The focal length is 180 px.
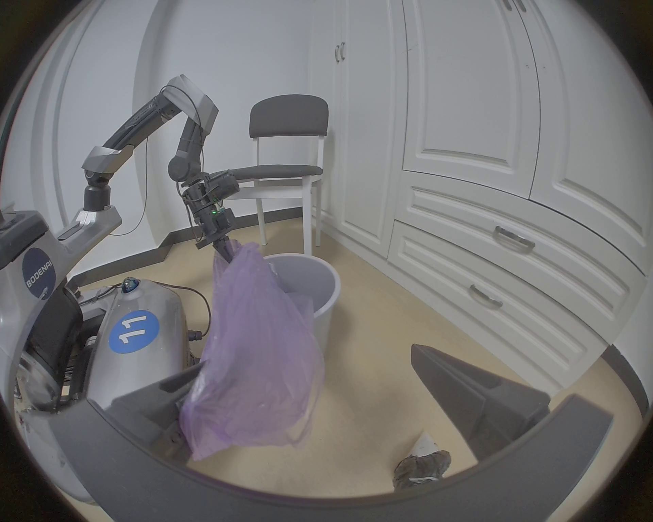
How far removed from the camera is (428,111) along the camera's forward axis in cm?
38.3

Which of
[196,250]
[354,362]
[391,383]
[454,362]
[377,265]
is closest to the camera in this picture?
[454,362]

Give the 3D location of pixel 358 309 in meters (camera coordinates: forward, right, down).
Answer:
(0.598, 0.114, 0.167)

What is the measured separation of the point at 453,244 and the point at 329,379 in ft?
1.677

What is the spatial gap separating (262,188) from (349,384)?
60.9 cm

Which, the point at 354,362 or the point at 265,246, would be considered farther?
the point at 265,246

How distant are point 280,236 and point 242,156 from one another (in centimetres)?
63.6

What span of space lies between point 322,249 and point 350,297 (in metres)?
0.411

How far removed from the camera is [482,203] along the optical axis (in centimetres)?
34.8

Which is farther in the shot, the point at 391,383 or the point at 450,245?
the point at 450,245

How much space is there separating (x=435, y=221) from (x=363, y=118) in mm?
523

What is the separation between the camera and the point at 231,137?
37.00 inches

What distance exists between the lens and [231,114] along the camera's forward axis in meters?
0.858

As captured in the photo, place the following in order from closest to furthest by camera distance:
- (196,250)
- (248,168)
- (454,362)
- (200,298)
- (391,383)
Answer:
(454,362) < (391,383) < (248,168) < (200,298) < (196,250)

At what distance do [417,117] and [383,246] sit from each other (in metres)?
0.504

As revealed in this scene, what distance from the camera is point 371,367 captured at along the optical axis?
412mm

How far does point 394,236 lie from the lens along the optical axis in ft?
2.184

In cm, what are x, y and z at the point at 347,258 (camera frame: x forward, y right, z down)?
(91.5, 11.2, -2.0)

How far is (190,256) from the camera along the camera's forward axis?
2.969ft

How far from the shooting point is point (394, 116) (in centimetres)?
48.7

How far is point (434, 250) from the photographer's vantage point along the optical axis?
0.524 m

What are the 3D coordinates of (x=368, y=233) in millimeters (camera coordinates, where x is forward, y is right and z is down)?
(803, 195, -130)

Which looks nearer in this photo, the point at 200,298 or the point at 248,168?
the point at 248,168
